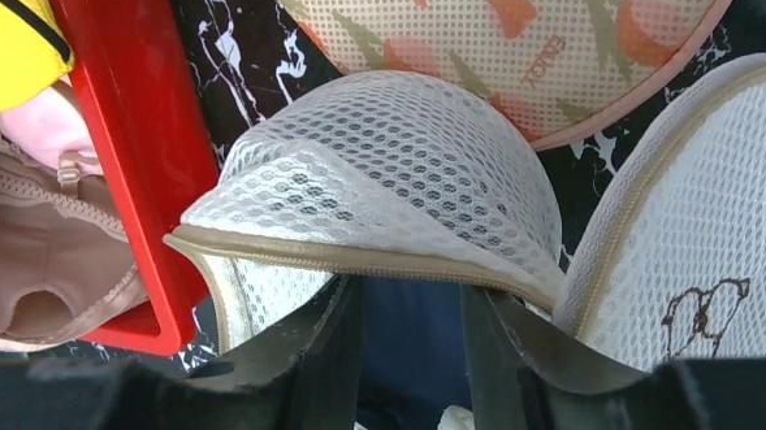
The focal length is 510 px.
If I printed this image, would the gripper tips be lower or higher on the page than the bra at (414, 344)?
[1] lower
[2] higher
2
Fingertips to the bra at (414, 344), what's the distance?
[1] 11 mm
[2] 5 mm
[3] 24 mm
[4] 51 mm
4
